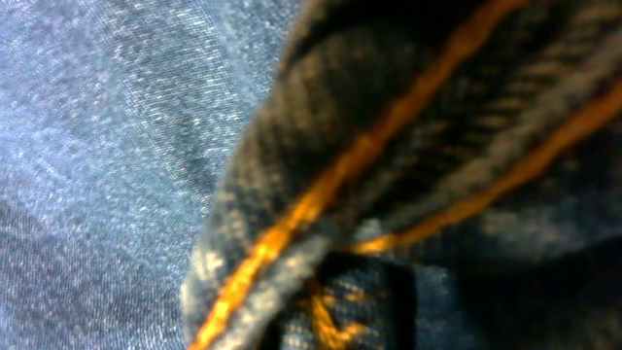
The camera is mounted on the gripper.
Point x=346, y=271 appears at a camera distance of 68 mm.
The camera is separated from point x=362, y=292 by 68 mm.
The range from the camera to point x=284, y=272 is 66 mm.
